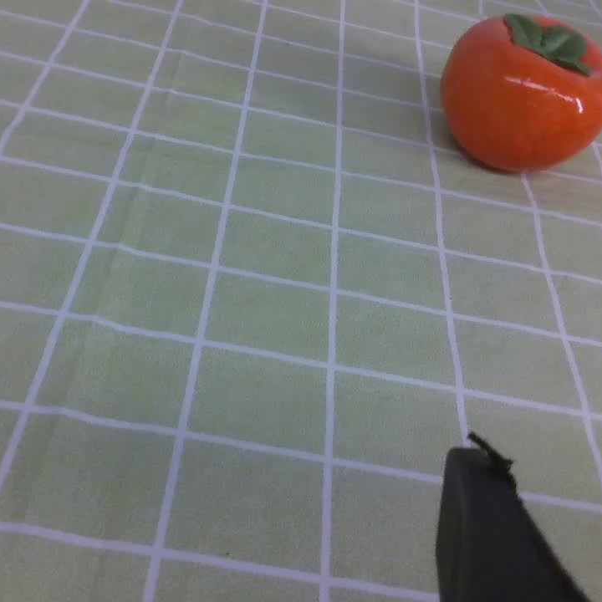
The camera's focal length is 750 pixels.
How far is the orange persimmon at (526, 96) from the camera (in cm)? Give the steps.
True size: about 7.6 cm
Opposite edges: (448, 57), (600, 133)
Size in the image = sqrt((600 - 448)^2 + (133 - 57)^2) = 170 px
Distance from the camera = focal length * true size / size in the image = 750 * 7.6 / 170 = 33.5 cm
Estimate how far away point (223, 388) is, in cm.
23.2
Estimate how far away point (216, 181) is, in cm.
30.9
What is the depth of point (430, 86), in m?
0.408
